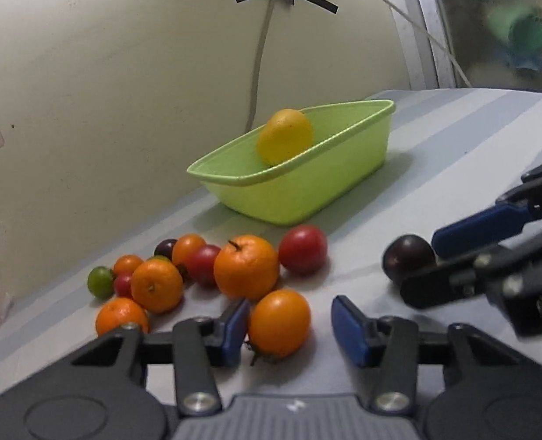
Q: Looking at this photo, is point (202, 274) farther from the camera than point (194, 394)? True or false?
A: true
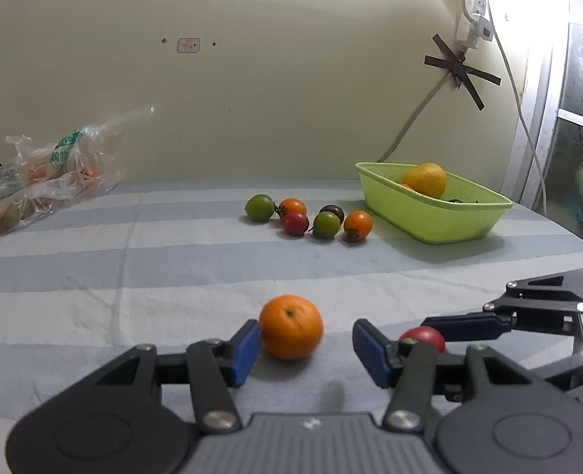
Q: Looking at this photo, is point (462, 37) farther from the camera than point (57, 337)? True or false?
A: true
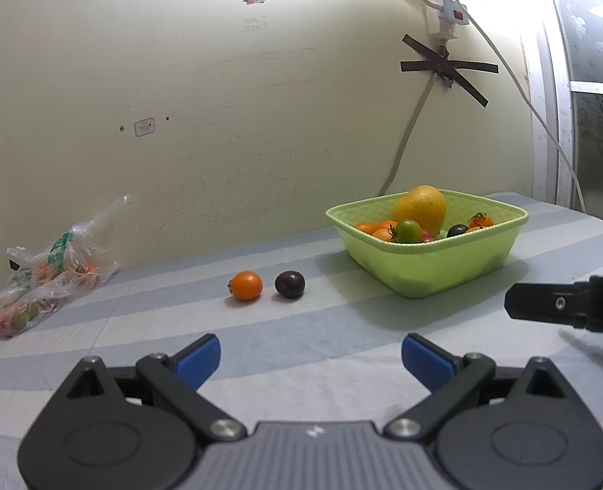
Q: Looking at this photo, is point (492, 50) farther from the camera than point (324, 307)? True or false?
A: true
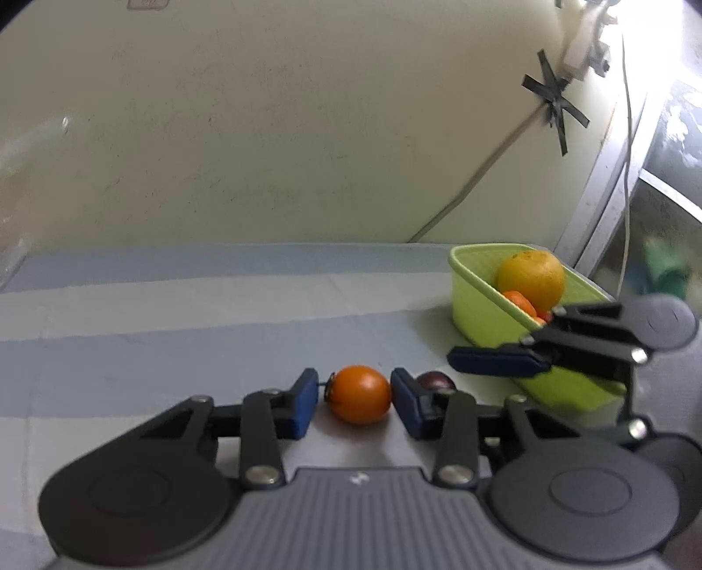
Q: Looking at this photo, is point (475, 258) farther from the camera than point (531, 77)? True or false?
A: false
